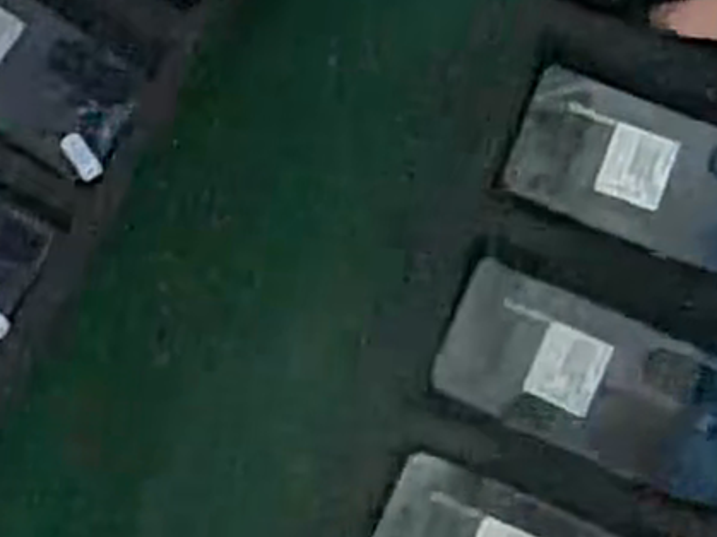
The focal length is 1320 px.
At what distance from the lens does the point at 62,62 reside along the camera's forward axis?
792 mm

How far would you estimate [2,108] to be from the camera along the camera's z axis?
0.79 m

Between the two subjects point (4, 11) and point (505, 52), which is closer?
point (505, 52)

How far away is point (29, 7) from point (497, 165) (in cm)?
29.6

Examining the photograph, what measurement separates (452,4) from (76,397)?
0.30 metres

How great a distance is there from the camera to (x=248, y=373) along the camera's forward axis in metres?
0.70

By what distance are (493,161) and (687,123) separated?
10.7 cm

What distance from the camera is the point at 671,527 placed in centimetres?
67.9

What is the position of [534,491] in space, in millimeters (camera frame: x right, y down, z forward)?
(93, 117, 689)

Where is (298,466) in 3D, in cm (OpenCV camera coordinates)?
(-3.1, 10.3, 69.3)

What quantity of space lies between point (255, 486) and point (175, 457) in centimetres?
4.6

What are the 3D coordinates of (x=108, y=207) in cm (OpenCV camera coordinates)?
(-14.4, -3.5, 77.8)

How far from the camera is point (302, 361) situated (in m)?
0.70

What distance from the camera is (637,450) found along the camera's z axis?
2.248 ft

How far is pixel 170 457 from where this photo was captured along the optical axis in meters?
0.70

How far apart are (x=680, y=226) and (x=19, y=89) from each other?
0.39 metres

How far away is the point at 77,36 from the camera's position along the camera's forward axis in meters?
0.79

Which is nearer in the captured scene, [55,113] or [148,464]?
[148,464]

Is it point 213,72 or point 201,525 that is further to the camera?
point 213,72

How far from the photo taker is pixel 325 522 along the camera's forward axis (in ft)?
2.25

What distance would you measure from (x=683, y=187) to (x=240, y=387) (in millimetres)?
260
